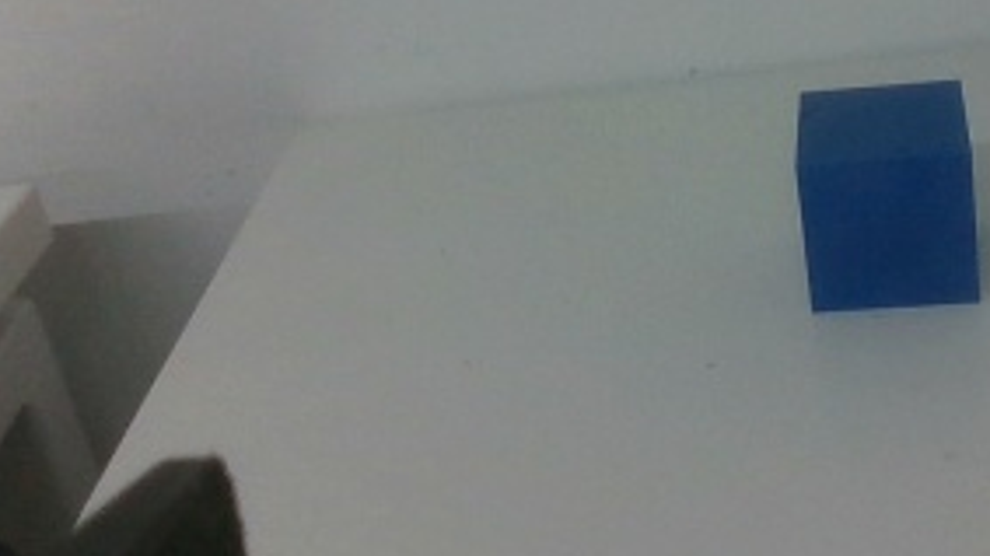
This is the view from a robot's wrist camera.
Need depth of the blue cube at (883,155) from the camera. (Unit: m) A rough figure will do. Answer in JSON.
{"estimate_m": 0.45}
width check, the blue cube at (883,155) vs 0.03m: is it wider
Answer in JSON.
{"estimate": true}
